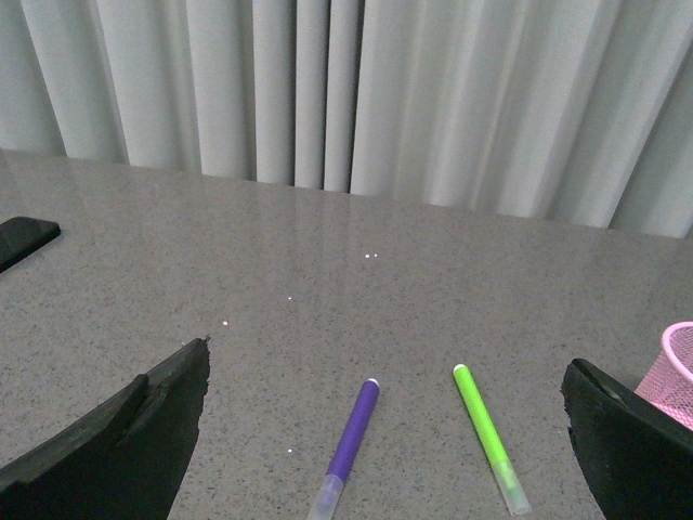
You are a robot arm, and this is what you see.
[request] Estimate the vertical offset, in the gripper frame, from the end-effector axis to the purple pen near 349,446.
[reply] down: 0.207 meters
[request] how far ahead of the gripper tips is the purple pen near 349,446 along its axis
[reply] ~0.133 meters
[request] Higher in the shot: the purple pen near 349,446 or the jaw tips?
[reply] the jaw tips
